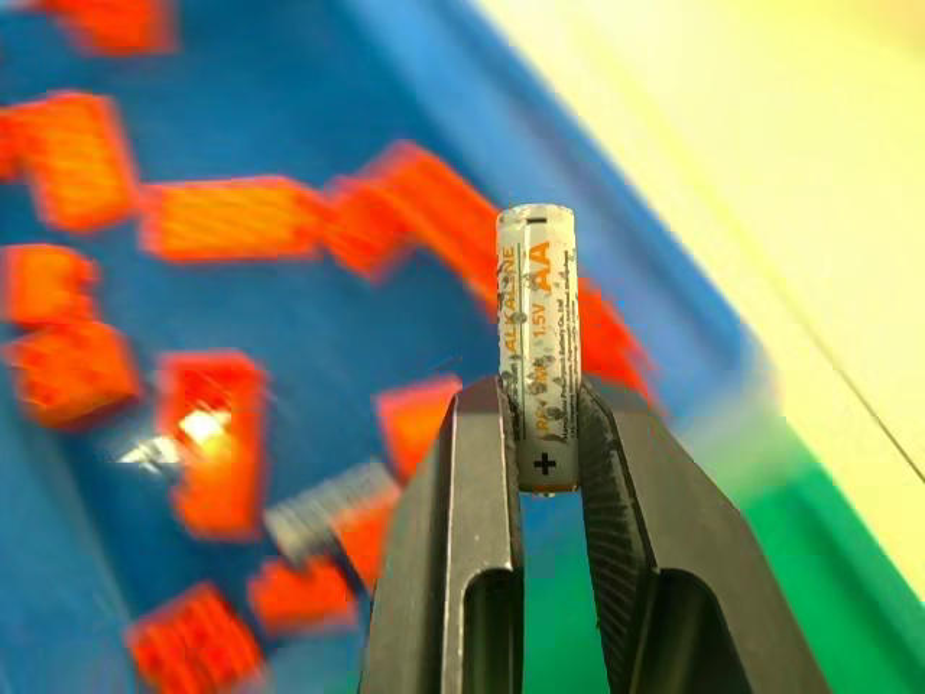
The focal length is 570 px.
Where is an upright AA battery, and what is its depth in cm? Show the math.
Pixel: (538, 362)
Opposite edges: (535, 204), (544, 491)
Apparent size = sqrt((544 - 535)**2 + (491 - 204)**2) = 287 px
True size ~ 5.1 cm
Depth = focal length * true size / apparent size = 570 * 5.1 / 287 = 10.1 cm
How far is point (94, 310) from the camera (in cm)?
20.1
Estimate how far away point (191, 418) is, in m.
0.192
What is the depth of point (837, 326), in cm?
23.5
